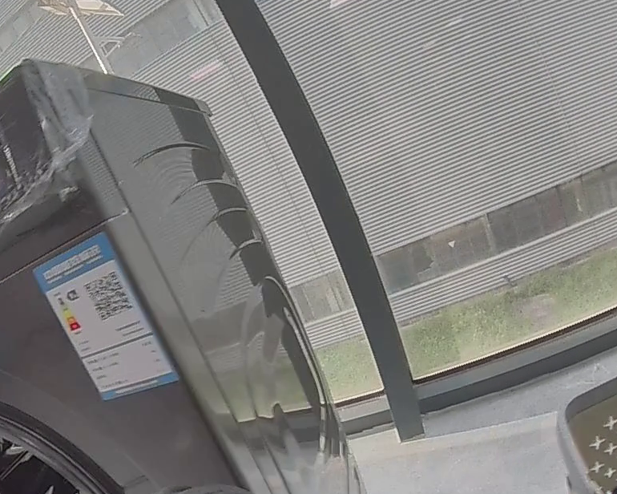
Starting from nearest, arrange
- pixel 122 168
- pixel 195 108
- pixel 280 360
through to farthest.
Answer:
pixel 122 168
pixel 280 360
pixel 195 108

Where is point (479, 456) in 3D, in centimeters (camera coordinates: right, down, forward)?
(39.4, 43.1, 85.1)

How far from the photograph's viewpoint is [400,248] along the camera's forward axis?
1056mm

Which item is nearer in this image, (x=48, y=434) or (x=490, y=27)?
(x=48, y=434)

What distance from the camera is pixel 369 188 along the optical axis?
3.360ft

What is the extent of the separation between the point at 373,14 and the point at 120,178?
2.868 feet

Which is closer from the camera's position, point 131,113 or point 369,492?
point 131,113

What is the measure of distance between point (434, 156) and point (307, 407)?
2.336ft

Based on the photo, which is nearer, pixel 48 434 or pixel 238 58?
pixel 48 434

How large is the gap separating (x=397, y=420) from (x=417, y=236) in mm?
440

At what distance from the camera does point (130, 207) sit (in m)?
0.261

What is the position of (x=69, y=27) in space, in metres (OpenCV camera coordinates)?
(-0.584, -0.610, 0.920)

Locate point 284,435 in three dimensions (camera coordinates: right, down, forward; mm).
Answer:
(-16, 179, 382)

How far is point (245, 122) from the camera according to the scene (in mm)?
962

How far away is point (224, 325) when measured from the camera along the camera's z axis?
0.339m

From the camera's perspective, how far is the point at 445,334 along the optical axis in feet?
3.612

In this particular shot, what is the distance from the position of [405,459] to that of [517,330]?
44.9 cm

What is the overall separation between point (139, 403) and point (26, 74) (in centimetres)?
23.8

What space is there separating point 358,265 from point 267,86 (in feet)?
1.331

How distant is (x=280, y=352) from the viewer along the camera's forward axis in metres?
0.466

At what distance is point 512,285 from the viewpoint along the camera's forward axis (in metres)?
1.071

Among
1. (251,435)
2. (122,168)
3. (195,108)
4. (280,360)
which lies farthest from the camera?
(195,108)

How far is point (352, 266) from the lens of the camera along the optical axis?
2.956 feet
